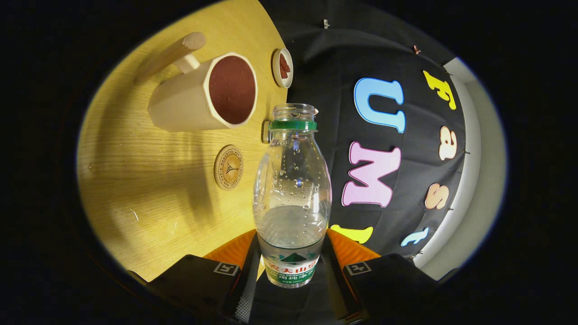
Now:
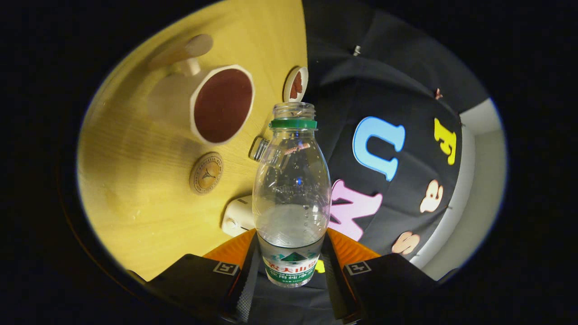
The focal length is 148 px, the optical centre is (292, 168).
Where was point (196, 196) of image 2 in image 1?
[225, 192]
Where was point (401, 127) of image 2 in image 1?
[395, 82]
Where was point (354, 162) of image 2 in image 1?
[363, 122]
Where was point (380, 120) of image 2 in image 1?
[374, 79]
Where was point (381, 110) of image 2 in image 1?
[371, 70]
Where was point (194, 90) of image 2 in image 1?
[204, 80]
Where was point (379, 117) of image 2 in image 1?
[372, 77]
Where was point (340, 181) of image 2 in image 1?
[356, 143]
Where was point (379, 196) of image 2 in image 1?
[397, 150]
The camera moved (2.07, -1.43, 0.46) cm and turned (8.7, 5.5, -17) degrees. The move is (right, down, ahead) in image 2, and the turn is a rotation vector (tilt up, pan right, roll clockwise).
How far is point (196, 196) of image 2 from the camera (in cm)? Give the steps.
Match in image 1: (225, 192)
Lens distortion: too large to triangulate
Depth ≈ 23.9 cm
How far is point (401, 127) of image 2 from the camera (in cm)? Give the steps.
Match in image 1: (395, 82)
Lens distortion: too large to triangulate
Depth ≈ 62.2 cm
